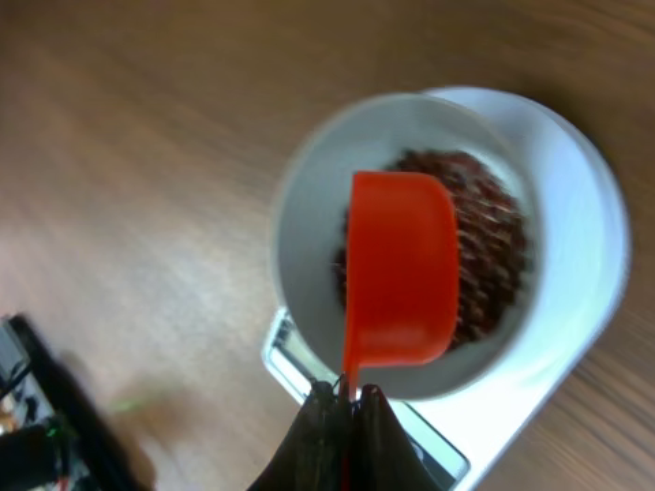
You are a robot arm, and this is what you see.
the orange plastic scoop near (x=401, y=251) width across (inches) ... 1.3
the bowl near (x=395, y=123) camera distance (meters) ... 0.190
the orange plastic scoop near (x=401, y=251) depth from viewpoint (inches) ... 5.1
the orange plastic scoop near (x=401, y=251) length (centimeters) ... 5.9
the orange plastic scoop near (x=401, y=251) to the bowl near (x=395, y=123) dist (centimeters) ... 8.1
